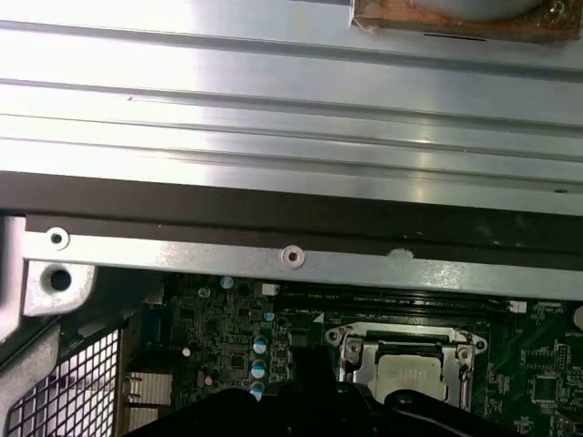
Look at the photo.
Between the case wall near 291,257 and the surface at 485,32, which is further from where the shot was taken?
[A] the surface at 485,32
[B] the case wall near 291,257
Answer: [A]
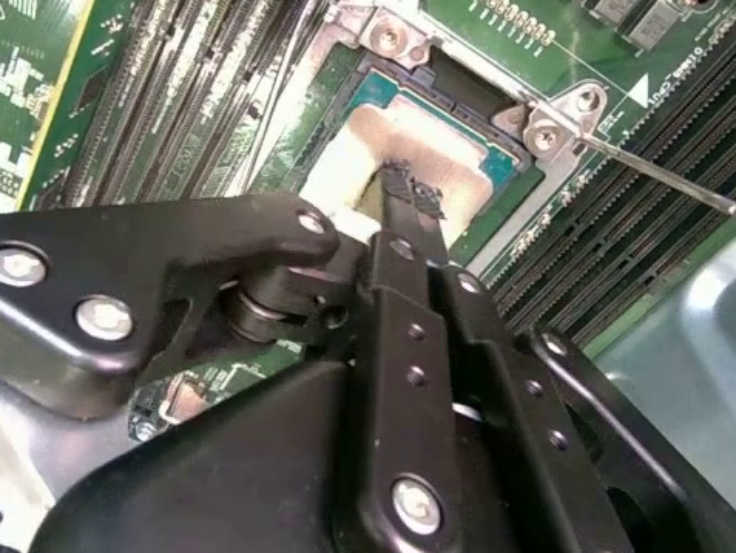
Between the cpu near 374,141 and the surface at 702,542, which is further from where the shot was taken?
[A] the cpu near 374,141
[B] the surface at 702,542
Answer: [A]
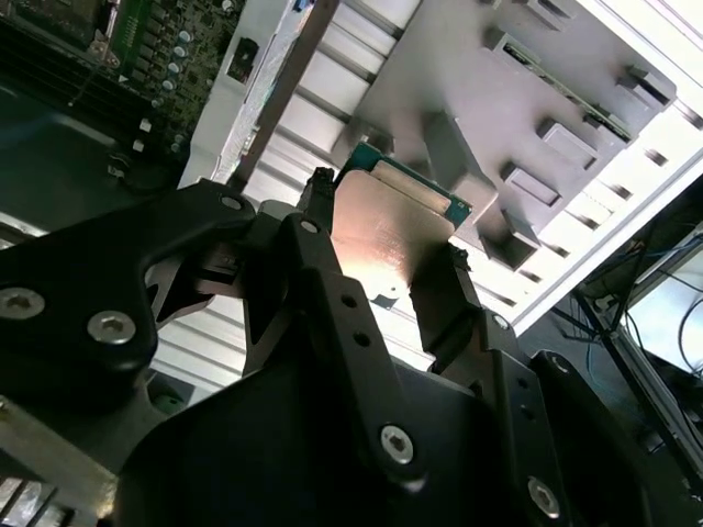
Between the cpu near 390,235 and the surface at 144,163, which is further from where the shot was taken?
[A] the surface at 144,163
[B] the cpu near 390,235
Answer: [A]
